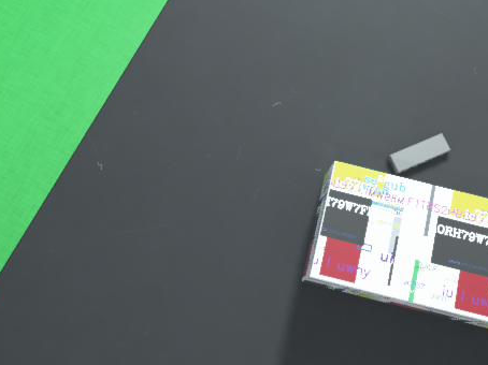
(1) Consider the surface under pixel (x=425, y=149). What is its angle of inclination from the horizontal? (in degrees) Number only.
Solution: 0
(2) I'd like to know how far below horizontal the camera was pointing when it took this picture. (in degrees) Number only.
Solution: 79
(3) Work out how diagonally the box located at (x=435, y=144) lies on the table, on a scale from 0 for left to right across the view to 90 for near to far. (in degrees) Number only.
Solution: 23
